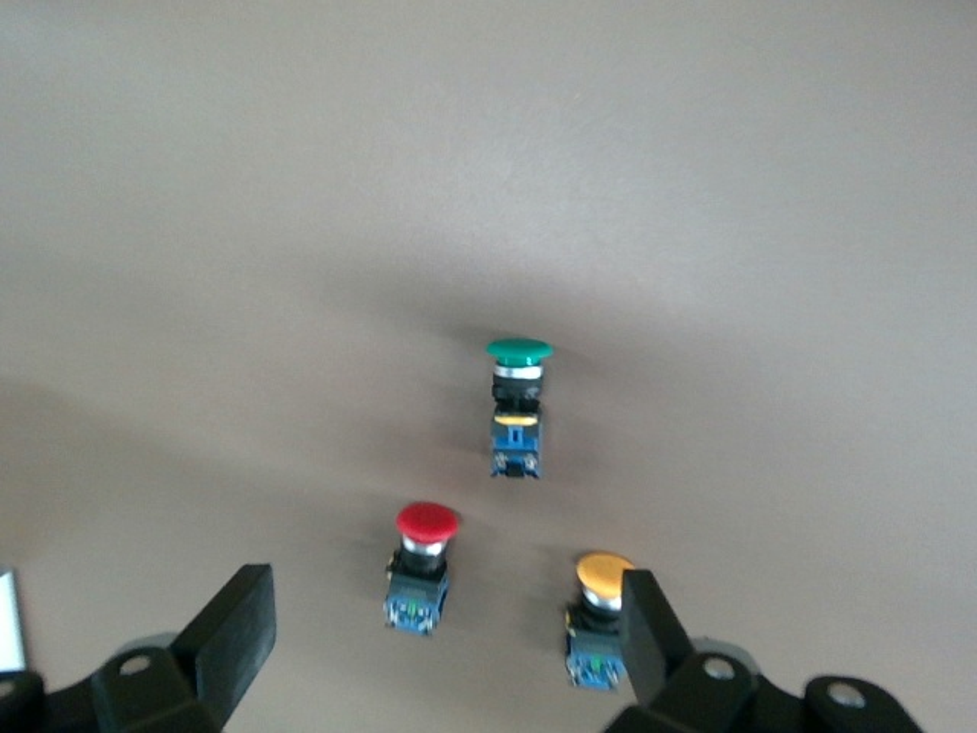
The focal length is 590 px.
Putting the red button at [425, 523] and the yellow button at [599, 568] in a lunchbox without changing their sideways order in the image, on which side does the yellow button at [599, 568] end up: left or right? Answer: right
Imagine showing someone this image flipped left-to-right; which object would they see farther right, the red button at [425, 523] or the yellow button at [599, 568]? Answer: the red button
